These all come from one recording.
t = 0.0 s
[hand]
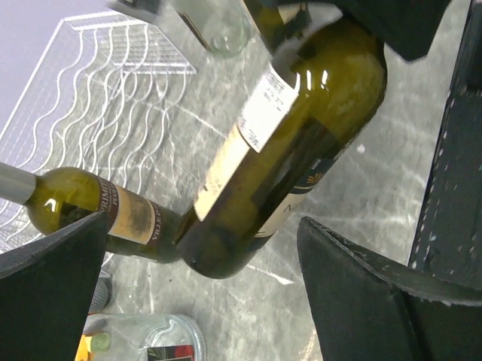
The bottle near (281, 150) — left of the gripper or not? No.
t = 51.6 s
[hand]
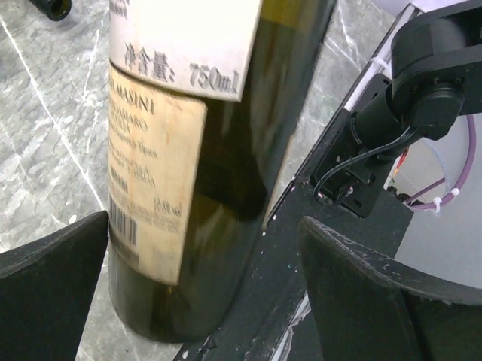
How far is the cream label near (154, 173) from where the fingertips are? 0.050 m.
